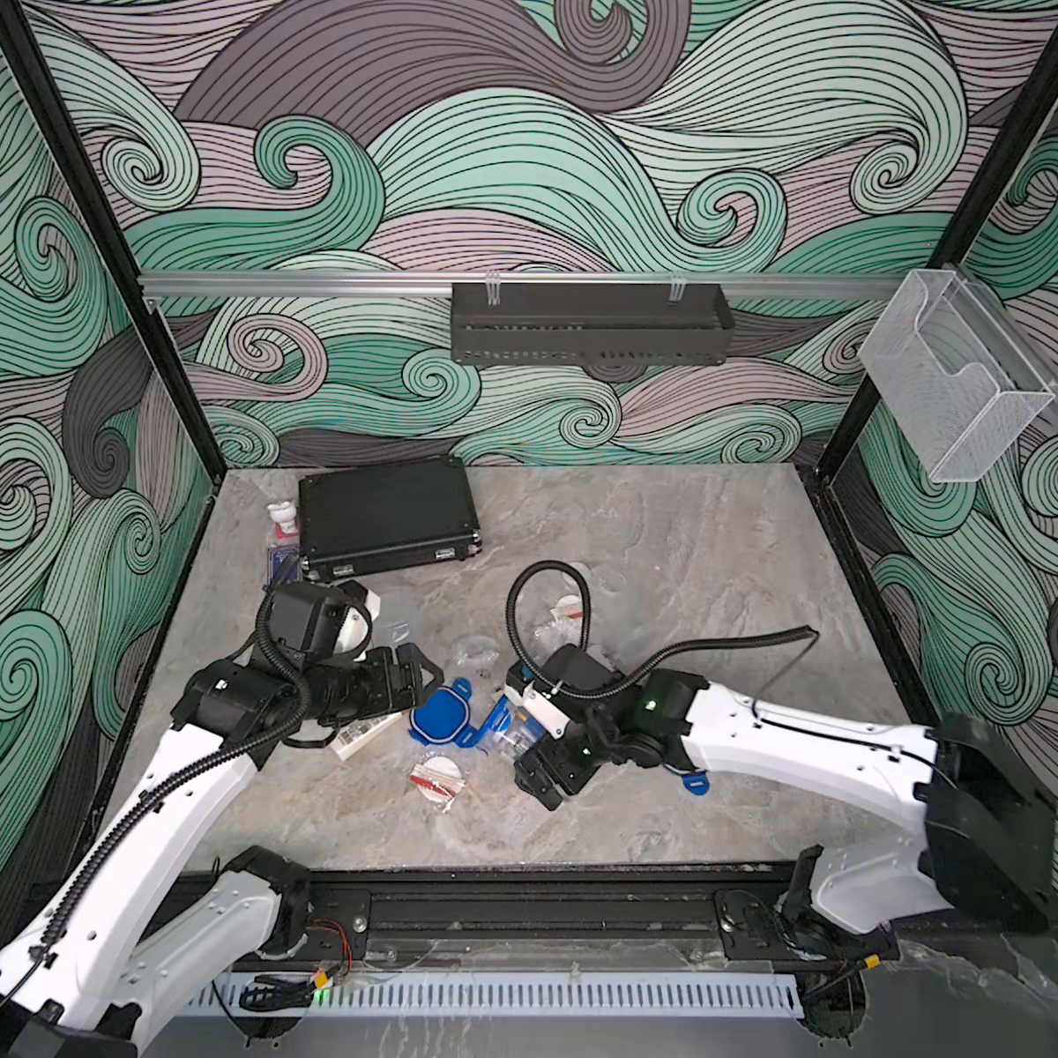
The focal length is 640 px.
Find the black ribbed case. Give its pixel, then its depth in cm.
(399, 515), 108.0 cm
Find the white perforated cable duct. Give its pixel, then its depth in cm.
(696, 990), 71.4 cm
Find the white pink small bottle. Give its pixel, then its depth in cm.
(287, 534), 110.8 cm
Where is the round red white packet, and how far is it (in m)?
(438, 778), 0.860 m
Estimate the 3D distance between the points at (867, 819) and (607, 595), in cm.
45.6
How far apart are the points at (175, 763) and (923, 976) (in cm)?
82.4
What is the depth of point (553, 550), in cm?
111.8
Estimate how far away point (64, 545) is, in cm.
84.6
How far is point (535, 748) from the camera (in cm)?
70.8
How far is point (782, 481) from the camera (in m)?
1.23
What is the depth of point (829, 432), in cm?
120.8
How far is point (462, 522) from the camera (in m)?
1.07
